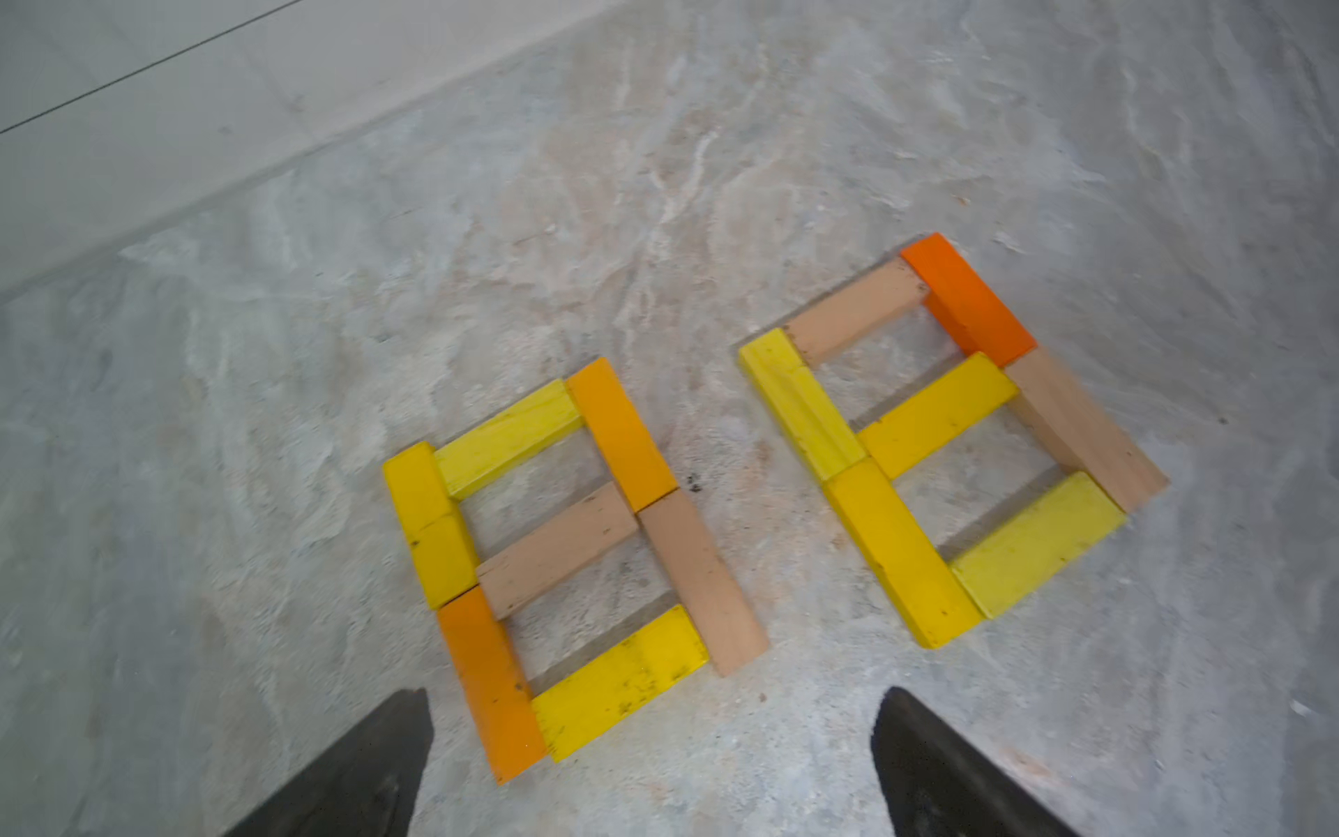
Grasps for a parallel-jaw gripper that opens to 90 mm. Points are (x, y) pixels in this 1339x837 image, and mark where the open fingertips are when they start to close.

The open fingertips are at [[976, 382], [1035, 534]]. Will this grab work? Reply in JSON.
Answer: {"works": false, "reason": "too_narrow"}

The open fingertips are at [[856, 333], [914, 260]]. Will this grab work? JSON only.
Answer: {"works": false, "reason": "too_narrow"}

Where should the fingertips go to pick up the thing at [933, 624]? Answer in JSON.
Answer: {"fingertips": [[911, 352], [951, 496]]}

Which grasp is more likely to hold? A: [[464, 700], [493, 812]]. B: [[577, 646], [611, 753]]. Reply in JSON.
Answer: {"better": "B", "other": "finger_hits_object"}

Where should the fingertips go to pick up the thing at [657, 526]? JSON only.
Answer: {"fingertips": [[541, 490], [587, 616]]}

